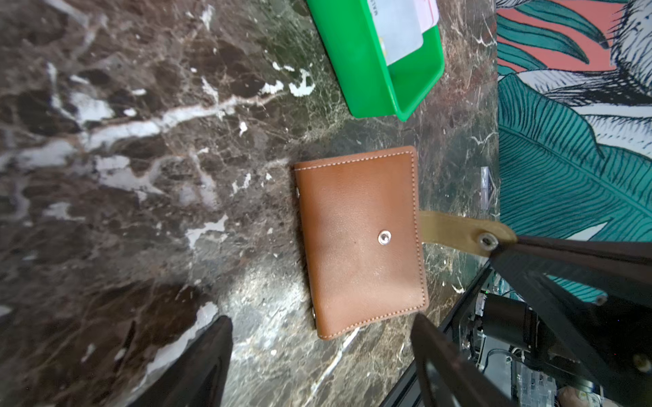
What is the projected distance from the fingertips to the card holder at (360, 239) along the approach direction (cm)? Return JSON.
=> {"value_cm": 5.2}
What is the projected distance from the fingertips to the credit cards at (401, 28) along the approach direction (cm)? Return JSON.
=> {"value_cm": 11.0}
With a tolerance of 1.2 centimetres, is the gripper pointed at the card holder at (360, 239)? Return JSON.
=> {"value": false}
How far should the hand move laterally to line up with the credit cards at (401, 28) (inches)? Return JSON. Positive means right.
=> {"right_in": 2.1}
